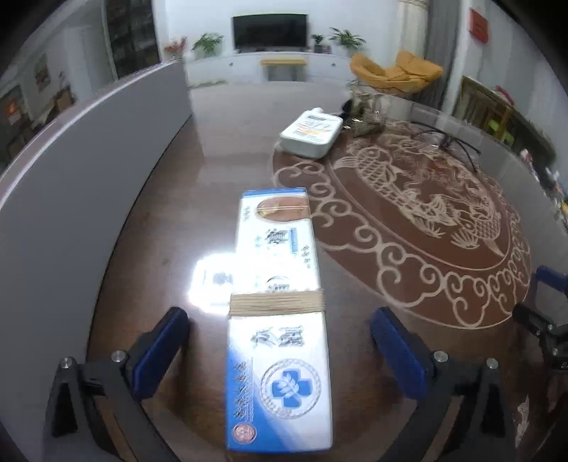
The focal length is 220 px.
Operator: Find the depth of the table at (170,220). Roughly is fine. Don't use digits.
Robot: Fifteen centimetres.
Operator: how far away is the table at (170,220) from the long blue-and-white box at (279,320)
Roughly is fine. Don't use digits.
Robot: Twelve centimetres.
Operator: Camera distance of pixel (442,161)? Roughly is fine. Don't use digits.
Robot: Twenty-one centimetres.
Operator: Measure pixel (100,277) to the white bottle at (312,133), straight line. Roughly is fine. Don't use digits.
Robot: Twenty-two centimetres.
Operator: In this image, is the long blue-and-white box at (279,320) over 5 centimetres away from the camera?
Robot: Yes.
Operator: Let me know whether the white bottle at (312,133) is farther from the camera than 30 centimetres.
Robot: No.
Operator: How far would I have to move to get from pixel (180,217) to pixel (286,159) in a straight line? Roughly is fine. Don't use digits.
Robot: Eleven centimetres.
